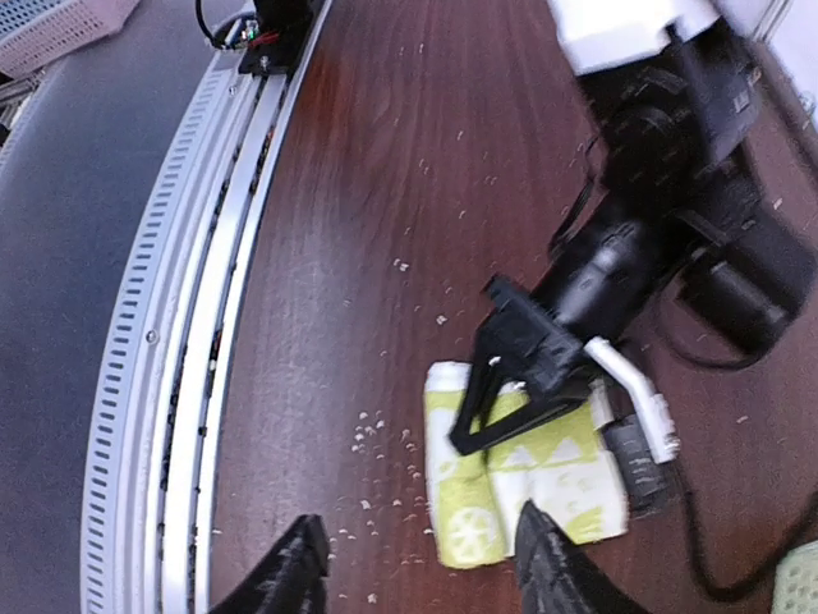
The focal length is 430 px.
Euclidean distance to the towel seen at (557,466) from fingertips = 198 millimetres
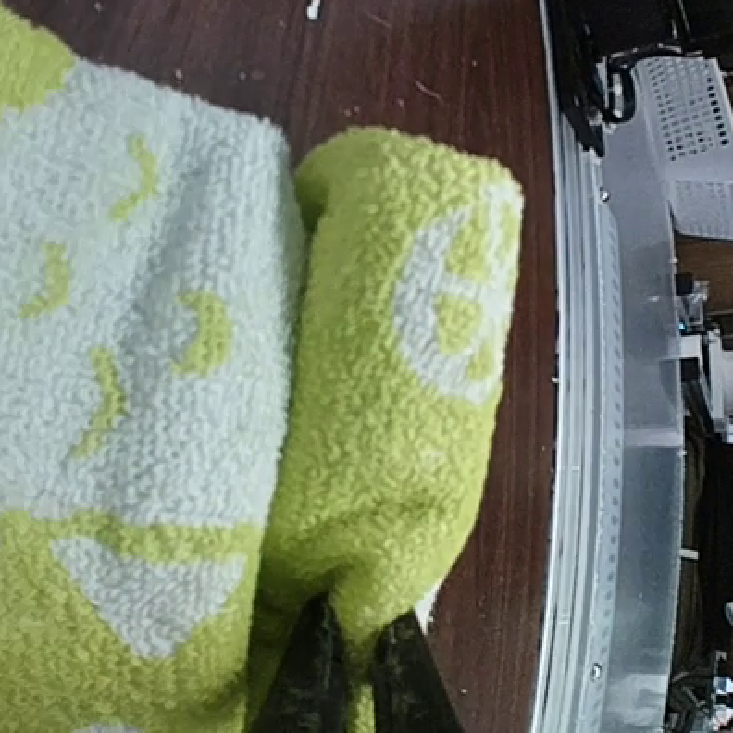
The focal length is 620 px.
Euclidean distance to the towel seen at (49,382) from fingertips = 64 millimetres
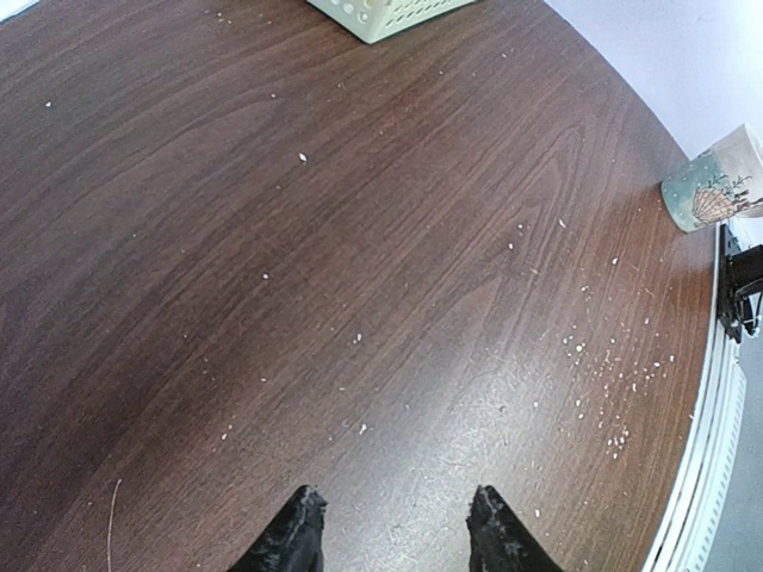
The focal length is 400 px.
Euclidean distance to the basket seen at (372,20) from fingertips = 312 millimetres
